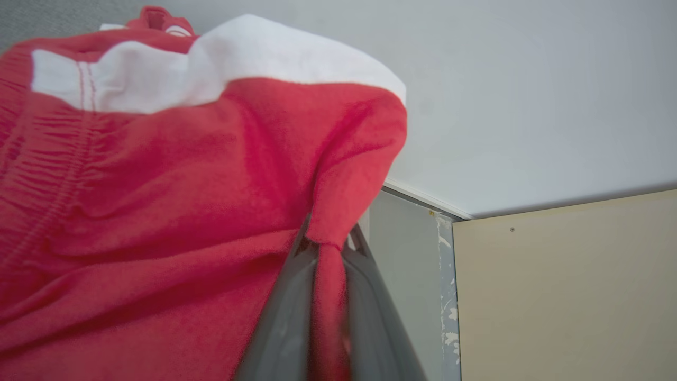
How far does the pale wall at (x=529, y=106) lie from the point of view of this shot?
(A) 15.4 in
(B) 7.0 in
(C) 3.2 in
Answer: A
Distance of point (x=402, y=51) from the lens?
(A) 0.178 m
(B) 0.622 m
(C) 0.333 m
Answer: C
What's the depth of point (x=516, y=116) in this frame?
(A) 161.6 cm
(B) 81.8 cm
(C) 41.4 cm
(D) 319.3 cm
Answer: C
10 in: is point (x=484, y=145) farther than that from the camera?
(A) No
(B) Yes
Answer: B
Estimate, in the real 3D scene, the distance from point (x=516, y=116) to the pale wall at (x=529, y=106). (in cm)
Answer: 2.4 cm
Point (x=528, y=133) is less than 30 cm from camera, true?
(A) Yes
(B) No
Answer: B
